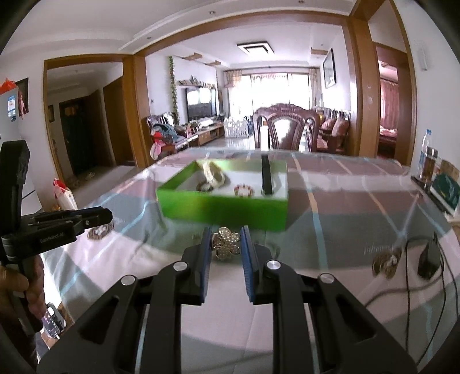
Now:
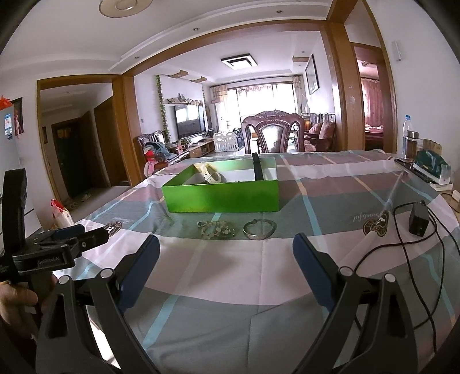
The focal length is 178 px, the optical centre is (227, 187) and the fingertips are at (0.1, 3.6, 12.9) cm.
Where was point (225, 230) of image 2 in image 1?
[222, 250]
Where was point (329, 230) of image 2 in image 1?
[336, 263]
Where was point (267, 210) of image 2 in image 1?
[272, 228]
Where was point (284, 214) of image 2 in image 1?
[290, 236]
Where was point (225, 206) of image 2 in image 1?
[225, 218]
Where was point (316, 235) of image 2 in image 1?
[322, 270]
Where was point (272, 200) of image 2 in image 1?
[279, 217]
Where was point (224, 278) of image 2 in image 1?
[213, 312]
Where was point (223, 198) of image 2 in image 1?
[223, 210]
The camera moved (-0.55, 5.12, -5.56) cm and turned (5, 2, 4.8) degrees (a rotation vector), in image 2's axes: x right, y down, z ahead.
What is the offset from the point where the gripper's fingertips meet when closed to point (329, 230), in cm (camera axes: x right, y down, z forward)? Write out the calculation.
Same point in image 1: (336, 263)
Lens distortion: too large to triangulate
Depth ≈ 28.3 cm
Right of the camera ≈ 18.7 cm
Down from the camera ≈ 7.9 cm
Offset = (right, down, depth) - fingertips = (18.7, 7.9, 28.3) - (0.1, 3.6, 12.9) = (18.6, 4.3, 15.4) cm
Is that point where the fingertips would close? no
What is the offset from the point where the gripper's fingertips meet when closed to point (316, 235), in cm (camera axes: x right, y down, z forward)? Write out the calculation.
Same point in image 1: (322, 270)
Lens distortion: too large to triangulate
Depth ≈ 27.8 cm
Right of the camera ≈ 15.8 cm
Down from the camera ≈ 8.6 cm
Offset = (right, down, depth) - fingertips = (15.8, 8.6, 27.8) - (0.1, 3.6, 12.9) = (15.7, 5.0, 14.9) cm
Is that point where the fingertips would close? no
